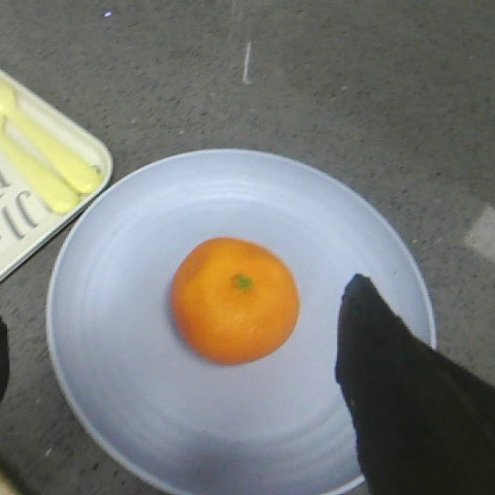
How wide does the hand have to open to take the round orange, in centimetres? Number only.
7.1
